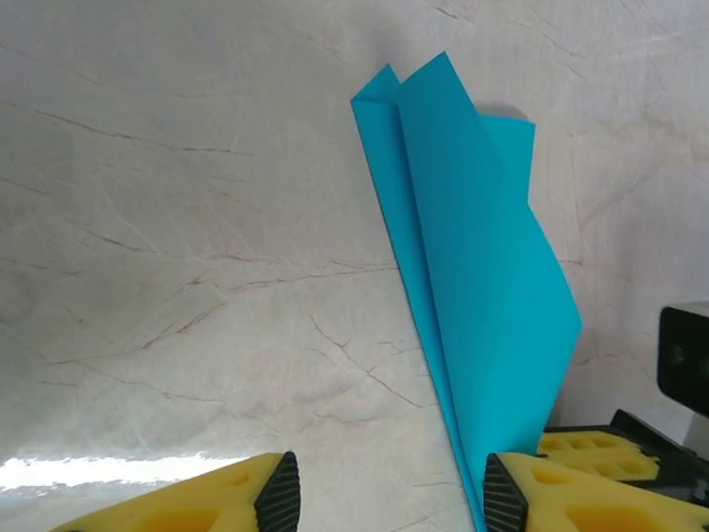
Left or right of the gripper: the teal-blue creased paper sheet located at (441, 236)?
Options: right | left
right
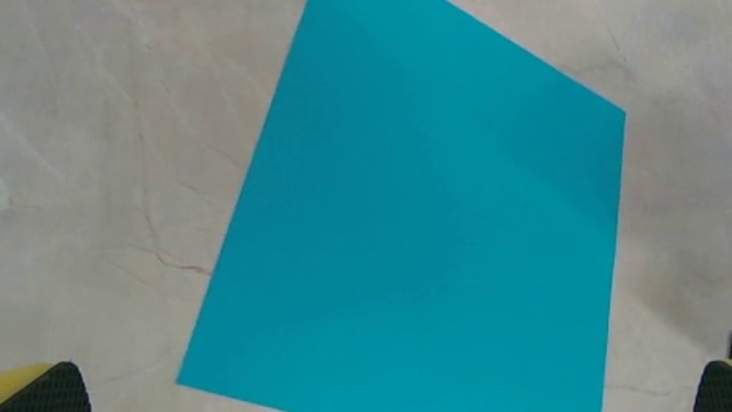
Left or right of the gripper: the blue paper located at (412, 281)?
Options: left | right
right
